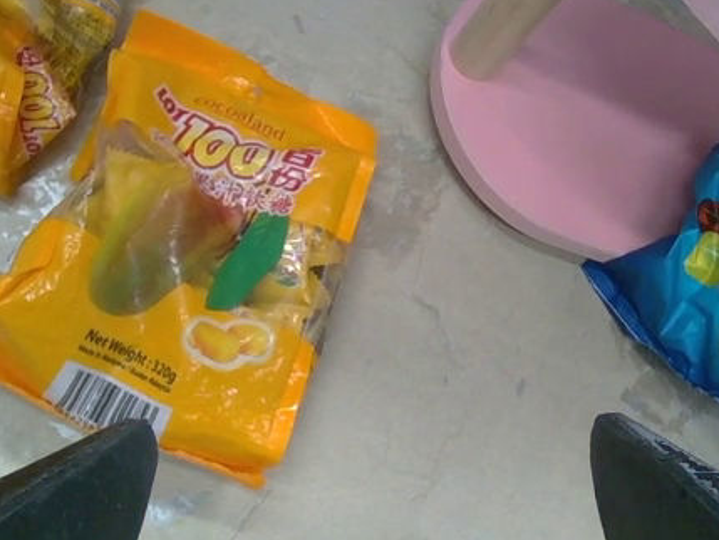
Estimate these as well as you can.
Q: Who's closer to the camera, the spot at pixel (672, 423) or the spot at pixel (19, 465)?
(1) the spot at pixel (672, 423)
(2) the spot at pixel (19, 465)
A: 2
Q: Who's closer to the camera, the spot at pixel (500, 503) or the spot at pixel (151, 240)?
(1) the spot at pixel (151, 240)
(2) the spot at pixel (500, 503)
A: 1
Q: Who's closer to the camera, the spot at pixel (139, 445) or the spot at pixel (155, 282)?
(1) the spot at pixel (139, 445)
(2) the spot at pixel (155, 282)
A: 1
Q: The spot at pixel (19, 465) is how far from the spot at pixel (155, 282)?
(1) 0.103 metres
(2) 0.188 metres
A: 1
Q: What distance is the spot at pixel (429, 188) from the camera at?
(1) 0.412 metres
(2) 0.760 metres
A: 1
